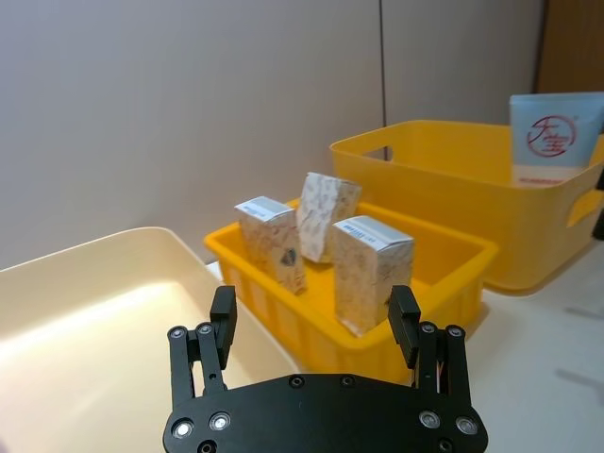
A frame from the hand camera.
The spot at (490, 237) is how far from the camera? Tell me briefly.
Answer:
Seen from the camera, the spot at (490, 237) lies at a depth of 35.3 cm.
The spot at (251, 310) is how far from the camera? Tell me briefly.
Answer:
Seen from the camera, the spot at (251, 310) lies at a depth of 37.0 cm.
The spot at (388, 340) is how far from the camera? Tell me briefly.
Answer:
Seen from the camera, the spot at (388, 340) lies at a depth of 24.3 cm.
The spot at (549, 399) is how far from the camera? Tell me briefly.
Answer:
Seen from the camera, the spot at (549, 399) lies at a depth of 26.7 cm.
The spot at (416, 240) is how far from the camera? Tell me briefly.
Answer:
Seen from the camera, the spot at (416, 240) lies at a depth of 38.3 cm.
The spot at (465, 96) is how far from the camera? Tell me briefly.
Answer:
Seen from the camera, the spot at (465, 96) lies at a depth of 70.0 cm.
